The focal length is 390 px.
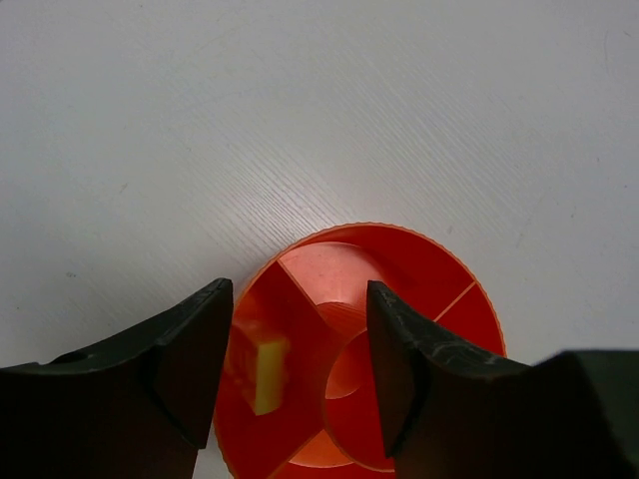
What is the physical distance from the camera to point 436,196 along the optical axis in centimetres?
30.8

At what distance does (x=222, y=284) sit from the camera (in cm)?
13.8

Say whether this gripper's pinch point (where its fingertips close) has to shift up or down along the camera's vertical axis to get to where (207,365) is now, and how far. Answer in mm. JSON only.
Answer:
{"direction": "down", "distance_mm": 20}

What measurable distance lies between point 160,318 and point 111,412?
41 mm

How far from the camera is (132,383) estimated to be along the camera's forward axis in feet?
0.229

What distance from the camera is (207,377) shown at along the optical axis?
11.6 centimetres

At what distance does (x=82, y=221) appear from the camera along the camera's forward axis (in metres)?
0.249

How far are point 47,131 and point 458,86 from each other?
305 millimetres

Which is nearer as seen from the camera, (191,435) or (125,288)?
(191,435)

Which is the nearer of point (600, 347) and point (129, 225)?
point (129, 225)

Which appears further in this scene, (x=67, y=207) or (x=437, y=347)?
(x=67, y=207)

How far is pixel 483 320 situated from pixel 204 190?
0.633 ft

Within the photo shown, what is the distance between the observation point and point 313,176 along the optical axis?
11.26 inches

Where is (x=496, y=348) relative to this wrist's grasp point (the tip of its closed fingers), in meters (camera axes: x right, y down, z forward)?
(0.106, 0.041, 0.062)

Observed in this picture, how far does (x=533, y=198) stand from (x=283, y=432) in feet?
0.917

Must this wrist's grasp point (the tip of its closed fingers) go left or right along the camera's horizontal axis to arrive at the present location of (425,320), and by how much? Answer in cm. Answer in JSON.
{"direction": "right", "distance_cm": 3.5}

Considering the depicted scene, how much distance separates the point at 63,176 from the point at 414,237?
0.221m

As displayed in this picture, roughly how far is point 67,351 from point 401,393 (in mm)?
233

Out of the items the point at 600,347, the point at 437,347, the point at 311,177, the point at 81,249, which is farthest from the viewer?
the point at 600,347

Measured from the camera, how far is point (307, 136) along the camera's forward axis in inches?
11.31

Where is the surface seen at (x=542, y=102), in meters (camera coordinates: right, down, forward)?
(0.202, -0.123, 0.339)

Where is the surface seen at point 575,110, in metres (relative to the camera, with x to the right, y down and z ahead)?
(0.236, -0.119, 0.347)

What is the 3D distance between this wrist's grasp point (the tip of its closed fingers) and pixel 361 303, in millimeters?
127

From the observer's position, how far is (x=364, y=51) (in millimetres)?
304

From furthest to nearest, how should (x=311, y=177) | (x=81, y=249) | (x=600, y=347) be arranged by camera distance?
(x=600, y=347) > (x=311, y=177) > (x=81, y=249)

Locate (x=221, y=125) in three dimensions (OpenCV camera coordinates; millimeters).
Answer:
(-64, -83, 274)

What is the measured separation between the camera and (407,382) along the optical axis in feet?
0.271
